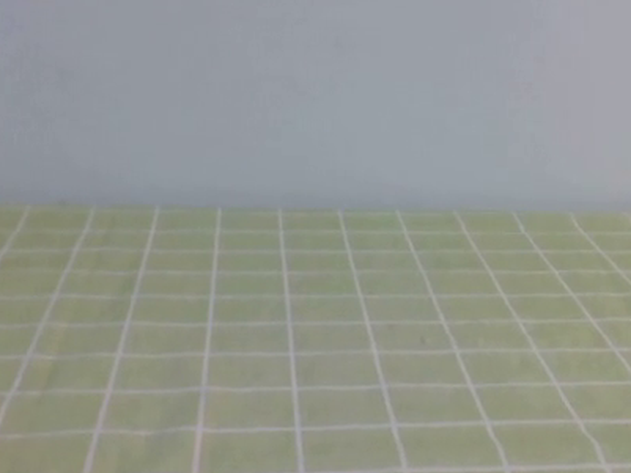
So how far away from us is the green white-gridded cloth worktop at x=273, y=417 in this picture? 0.468 metres, roughly.
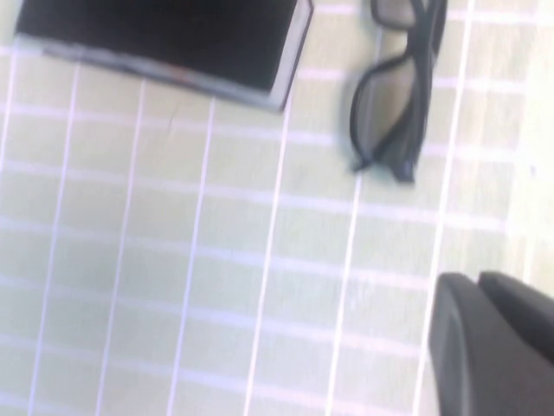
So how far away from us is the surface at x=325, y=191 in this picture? 0.312 metres, roughly.
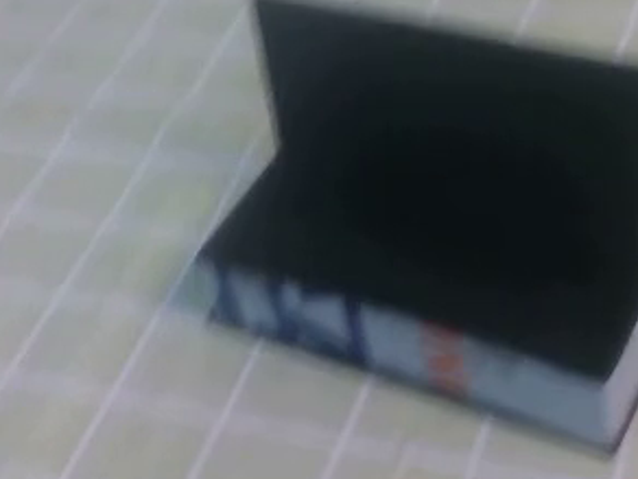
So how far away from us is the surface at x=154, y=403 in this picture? 0.517 metres, roughly.
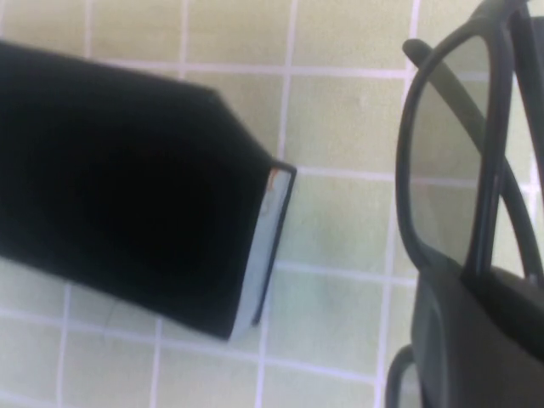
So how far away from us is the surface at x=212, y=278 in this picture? 0.192 metres, roughly.
